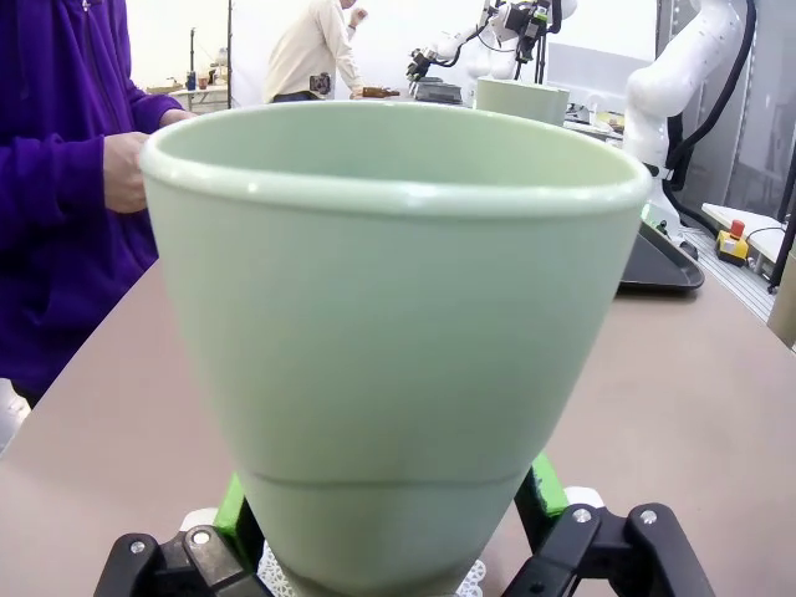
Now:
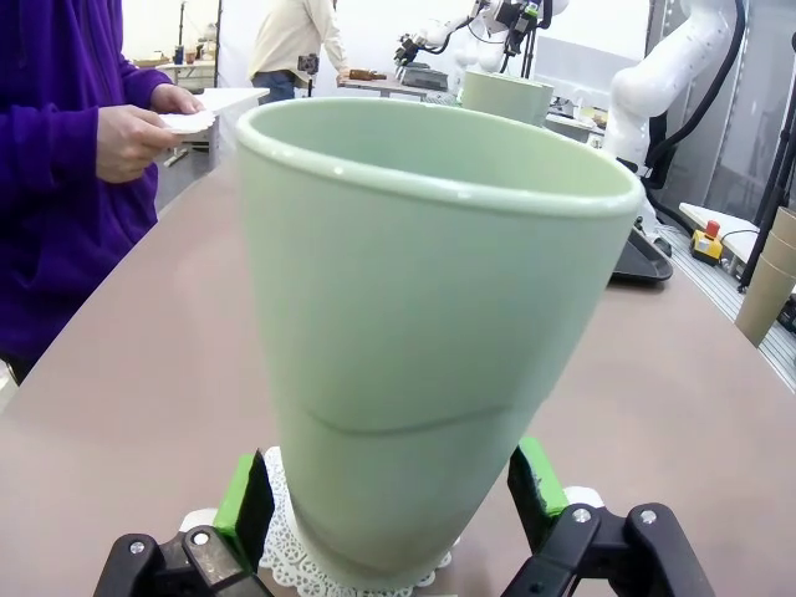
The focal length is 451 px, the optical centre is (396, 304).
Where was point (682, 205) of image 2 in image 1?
[704, 206]
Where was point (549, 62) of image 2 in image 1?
[562, 69]
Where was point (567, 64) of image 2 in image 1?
[580, 69]
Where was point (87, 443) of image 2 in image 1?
[89, 490]
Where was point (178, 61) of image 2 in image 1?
[191, 87]
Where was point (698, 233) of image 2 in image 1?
[723, 233]
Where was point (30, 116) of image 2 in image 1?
[33, 148]
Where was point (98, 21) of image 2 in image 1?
[98, 49]
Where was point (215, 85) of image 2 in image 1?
[230, 109]
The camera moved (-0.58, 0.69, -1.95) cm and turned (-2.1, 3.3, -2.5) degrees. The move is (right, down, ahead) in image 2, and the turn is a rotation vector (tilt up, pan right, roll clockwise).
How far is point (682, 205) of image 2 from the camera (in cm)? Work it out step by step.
Same point in image 1: (704, 206)
Lens distortion: too large to triangulate
Estimated depth ≈ 112.8 cm
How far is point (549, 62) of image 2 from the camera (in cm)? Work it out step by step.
Same point in image 1: (562, 69)
Lens distortion: too large to triangulate
Estimated depth ≈ 226.1 cm
